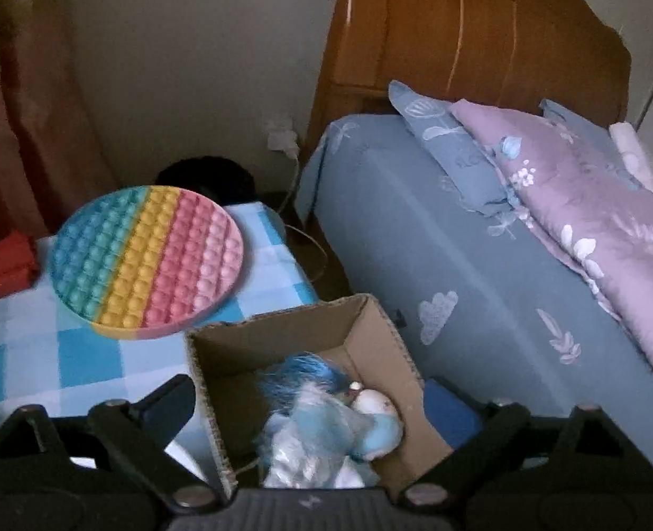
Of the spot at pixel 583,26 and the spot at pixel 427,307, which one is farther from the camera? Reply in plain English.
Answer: The spot at pixel 583,26, it's more distant.
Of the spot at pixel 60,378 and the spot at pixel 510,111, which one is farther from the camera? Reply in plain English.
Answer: The spot at pixel 510,111, it's more distant.
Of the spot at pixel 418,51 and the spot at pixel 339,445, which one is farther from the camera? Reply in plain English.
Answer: The spot at pixel 418,51, it's more distant.
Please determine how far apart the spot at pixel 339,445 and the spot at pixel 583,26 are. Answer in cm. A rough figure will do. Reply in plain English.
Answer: Straight line: 181 centimetres.
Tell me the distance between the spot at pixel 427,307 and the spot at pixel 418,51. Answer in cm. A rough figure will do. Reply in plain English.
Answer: That's roughly 70 centimetres.
